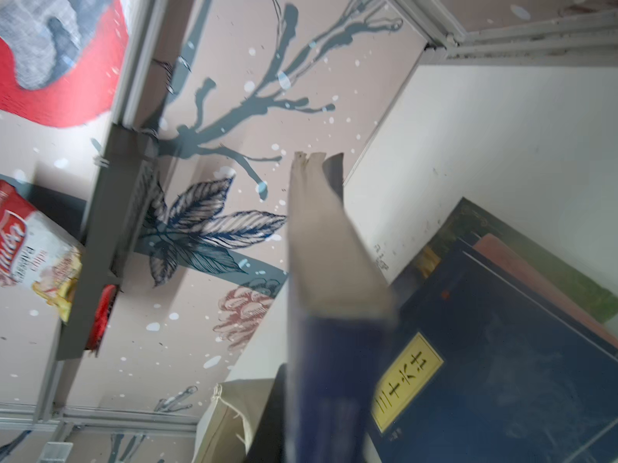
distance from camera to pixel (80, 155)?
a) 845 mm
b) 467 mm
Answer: b
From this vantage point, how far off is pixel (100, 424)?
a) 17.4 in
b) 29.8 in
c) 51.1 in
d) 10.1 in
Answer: b
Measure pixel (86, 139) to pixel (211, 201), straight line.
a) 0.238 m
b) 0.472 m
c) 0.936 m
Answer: a
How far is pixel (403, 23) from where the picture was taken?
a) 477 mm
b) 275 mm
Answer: a
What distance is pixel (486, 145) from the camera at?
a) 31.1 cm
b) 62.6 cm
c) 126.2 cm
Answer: a
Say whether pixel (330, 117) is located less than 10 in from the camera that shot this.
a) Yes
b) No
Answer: b
